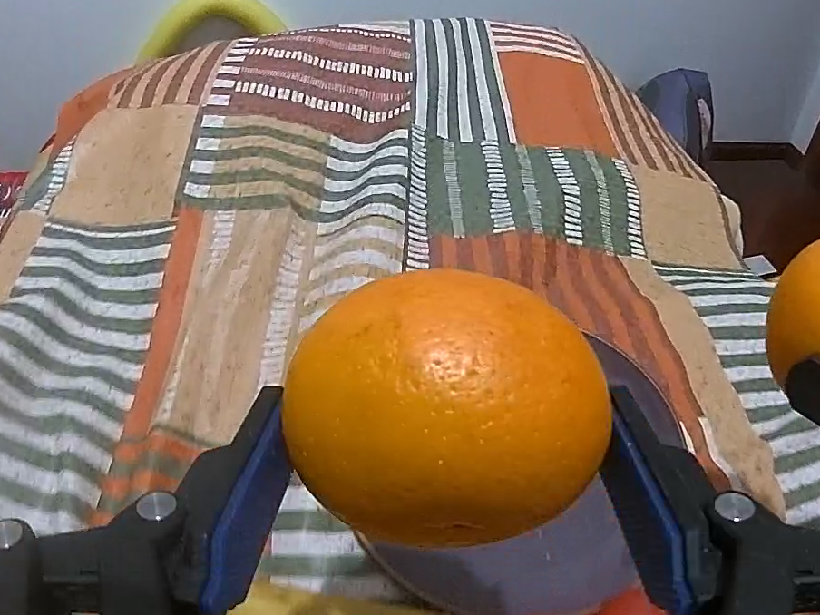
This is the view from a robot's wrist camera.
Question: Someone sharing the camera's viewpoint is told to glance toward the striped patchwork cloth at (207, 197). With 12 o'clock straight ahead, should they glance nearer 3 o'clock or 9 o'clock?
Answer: 9 o'clock

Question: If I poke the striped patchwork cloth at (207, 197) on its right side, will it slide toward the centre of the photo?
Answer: no

